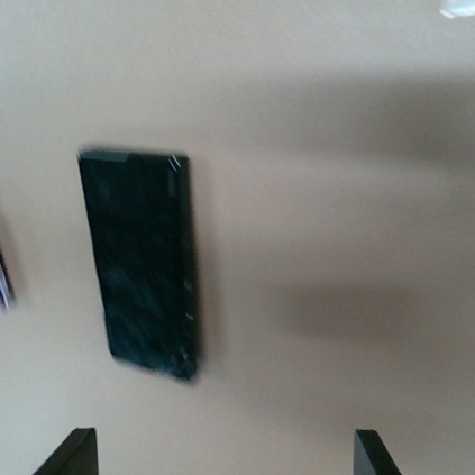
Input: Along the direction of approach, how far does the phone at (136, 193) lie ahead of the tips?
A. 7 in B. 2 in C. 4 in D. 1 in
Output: C
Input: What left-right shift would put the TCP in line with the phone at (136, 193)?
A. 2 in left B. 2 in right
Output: A
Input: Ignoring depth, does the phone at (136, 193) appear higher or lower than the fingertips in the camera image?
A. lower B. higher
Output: B
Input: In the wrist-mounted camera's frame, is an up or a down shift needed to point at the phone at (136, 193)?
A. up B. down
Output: A
